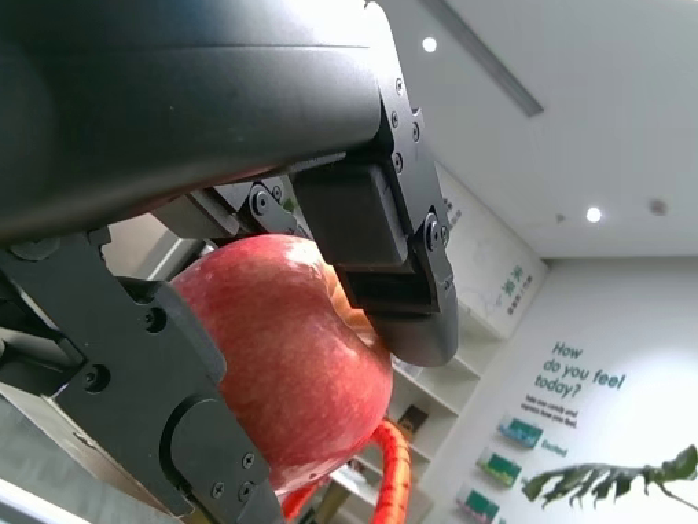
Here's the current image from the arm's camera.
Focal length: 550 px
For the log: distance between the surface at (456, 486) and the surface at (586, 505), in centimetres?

Roughly 104.8 centimetres.

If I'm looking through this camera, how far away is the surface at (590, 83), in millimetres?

Maybe 2654 millimetres.

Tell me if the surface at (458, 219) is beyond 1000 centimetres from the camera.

no

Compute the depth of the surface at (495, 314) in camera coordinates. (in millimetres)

4202 millimetres or so.

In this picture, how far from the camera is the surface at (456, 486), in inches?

About 143.5 inches from the camera.

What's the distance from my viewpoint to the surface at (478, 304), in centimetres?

About 416.3 centimetres.

